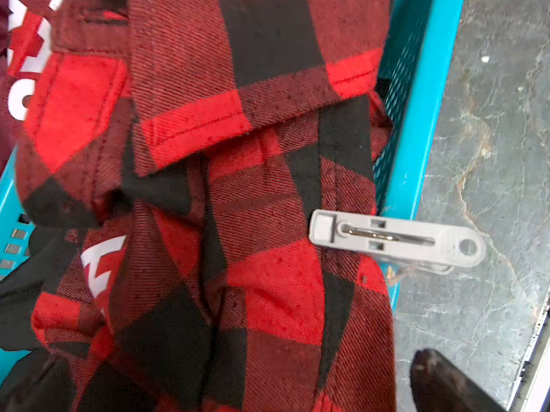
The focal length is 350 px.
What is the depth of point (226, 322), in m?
0.131
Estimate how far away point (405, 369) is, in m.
0.220
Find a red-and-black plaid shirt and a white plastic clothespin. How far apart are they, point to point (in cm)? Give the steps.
Red-and-black plaid shirt: pixel (206, 123), depth ≈ 12.7 cm
White plastic clothespin: pixel (403, 242), depth ≈ 12.2 cm
Gap across the image ≈ 8.0 cm
Depth gap = 12.7 - 12.2 = 0.5 cm
Straight-line distance = sqrt(gap across the image^2 + depth gap^2) = sqrt(8.0^2 + 0.5^2) = 8.0 cm
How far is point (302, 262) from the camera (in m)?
0.132
